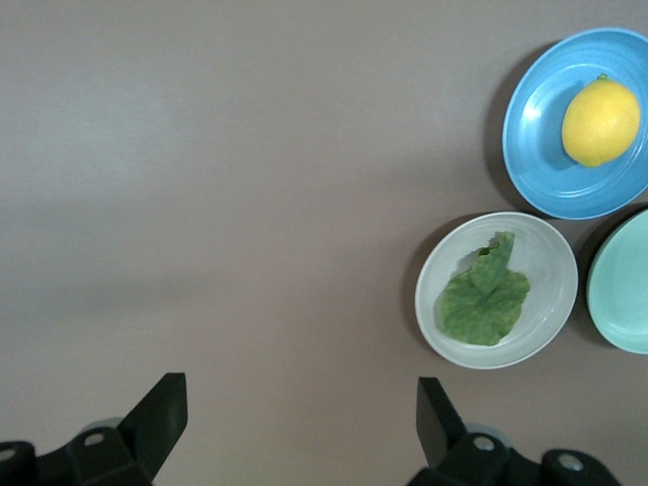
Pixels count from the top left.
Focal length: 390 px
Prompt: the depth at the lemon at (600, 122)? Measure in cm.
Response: 38.5

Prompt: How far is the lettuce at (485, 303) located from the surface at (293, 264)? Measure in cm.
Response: 23.7

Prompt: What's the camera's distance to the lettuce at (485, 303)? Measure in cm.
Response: 47.5

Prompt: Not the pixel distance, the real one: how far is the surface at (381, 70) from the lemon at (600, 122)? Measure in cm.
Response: 22.5

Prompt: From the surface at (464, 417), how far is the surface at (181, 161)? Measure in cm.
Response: 48.6

